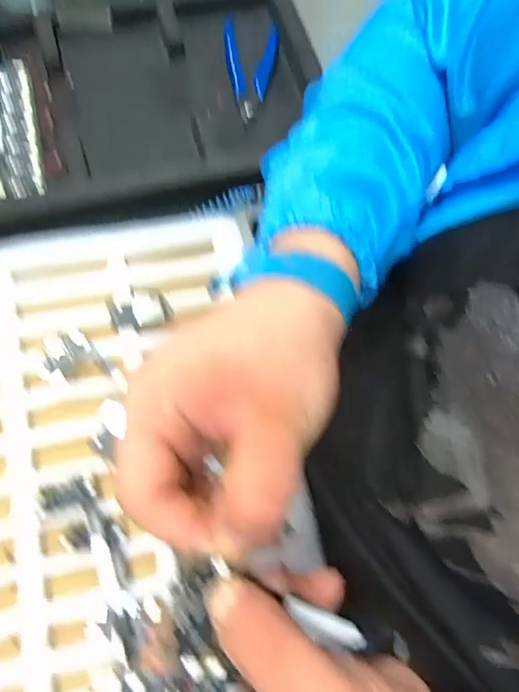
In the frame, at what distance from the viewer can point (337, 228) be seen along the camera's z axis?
0.227 metres

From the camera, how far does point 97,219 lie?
1.264 ft

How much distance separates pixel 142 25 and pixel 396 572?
495 mm

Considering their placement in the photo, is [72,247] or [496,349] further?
[72,247]

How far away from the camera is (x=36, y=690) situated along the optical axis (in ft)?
0.859

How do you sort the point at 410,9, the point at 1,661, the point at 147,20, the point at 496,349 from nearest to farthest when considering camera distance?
the point at 496,349
the point at 1,661
the point at 410,9
the point at 147,20

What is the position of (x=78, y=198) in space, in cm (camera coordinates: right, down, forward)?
(-15.0, -12.1, 37.3)

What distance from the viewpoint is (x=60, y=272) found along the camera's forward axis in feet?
1.045

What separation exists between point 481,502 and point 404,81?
8.79 inches

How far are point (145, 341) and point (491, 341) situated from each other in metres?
0.202

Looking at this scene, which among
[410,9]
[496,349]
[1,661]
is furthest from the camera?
[410,9]

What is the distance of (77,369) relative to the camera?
0.300m

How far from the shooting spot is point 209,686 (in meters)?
0.164

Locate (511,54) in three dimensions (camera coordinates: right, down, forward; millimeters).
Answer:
(121, -145, 247)

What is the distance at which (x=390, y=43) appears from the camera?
29.1 centimetres

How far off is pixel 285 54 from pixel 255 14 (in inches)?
2.21

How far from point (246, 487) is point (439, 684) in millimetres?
157

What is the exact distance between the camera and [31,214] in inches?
14.42

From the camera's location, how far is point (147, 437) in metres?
0.175

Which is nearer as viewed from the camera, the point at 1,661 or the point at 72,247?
the point at 1,661

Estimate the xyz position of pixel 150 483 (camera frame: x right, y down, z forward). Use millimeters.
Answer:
(-42, 50, 173)

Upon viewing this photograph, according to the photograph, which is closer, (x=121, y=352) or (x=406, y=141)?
(x=406, y=141)

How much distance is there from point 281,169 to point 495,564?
0.692ft
